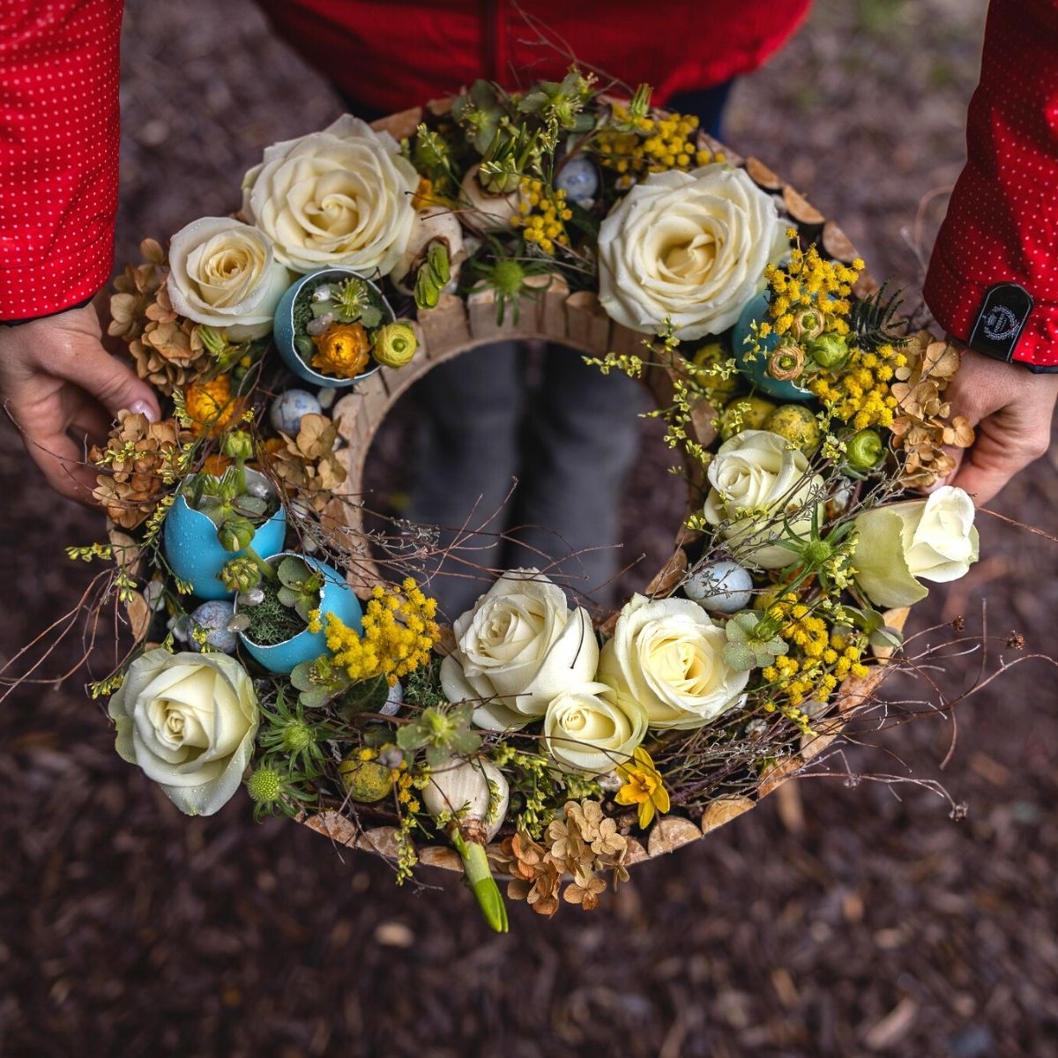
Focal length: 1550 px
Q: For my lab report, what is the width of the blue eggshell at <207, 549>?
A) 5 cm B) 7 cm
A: A
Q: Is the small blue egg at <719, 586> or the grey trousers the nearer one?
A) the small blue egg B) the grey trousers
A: A
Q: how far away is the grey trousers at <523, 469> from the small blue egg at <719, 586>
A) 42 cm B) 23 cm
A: A
